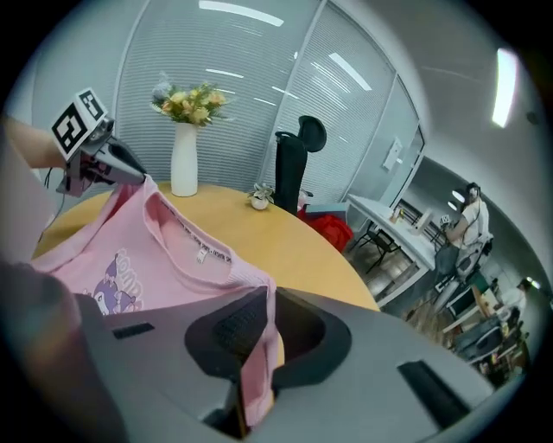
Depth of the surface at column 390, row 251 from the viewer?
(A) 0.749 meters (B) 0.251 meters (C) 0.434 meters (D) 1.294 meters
(D)
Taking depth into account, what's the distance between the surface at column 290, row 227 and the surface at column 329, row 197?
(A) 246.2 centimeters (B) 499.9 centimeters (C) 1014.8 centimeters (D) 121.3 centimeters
(D)
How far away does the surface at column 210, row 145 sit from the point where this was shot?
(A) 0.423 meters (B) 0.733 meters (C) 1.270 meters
(B)
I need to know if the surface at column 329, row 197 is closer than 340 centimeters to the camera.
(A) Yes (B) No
(A)
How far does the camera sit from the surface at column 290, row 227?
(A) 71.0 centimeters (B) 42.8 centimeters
(B)
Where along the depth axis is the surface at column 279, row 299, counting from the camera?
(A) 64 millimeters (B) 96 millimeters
(B)
